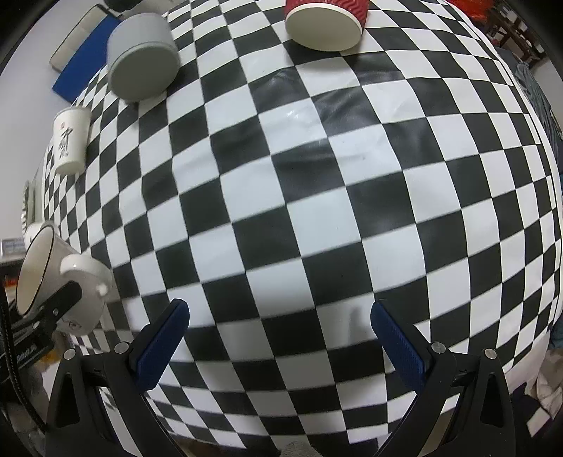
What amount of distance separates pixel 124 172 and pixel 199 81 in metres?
0.20

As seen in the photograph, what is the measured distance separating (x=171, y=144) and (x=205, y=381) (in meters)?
0.37

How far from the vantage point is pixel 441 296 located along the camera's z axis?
0.20 meters

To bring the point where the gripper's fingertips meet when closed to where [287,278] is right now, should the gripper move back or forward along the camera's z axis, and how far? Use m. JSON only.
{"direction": "forward", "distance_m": 0.112}

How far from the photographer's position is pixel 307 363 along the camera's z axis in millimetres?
244

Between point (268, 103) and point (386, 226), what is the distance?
0.666ft

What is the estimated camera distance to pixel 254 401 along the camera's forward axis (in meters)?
0.27

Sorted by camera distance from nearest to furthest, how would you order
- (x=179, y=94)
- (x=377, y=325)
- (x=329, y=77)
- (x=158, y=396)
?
1. (x=377, y=325)
2. (x=329, y=77)
3. (x=179, y=94)
4. (x=158, y=396)

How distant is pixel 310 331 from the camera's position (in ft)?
0.79

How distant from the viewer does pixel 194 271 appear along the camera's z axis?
10.50 inches

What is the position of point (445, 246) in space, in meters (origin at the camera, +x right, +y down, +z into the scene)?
(0.191, 0.008, 0.197)

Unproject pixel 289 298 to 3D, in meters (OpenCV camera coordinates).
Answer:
(0.011, 0.067, 0.242)

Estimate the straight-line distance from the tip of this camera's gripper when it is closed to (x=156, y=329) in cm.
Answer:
7.5

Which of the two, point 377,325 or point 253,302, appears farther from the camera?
point 253,302

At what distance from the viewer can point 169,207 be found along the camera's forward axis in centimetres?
27.0

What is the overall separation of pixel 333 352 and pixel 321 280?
3.80 inches

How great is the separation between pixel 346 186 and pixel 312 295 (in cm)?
12.6

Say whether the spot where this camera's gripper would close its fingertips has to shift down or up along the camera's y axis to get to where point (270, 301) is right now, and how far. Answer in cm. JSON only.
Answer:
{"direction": "down", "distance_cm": 3.6}

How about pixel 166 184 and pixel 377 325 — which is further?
pixel 166 184

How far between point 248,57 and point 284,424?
57.6 centimetres

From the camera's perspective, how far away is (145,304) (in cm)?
29.5

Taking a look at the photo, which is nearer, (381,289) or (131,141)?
(381,289)

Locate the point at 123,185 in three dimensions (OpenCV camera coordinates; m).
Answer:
(-0.267, -0.093, 0.293)

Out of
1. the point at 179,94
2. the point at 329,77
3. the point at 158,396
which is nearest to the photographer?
the point at 329,77

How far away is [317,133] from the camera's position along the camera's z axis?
0.22 metres

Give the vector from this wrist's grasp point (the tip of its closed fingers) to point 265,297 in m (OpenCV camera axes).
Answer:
(-0.018, 0.031, 0.119)

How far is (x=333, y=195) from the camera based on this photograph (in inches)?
8.81
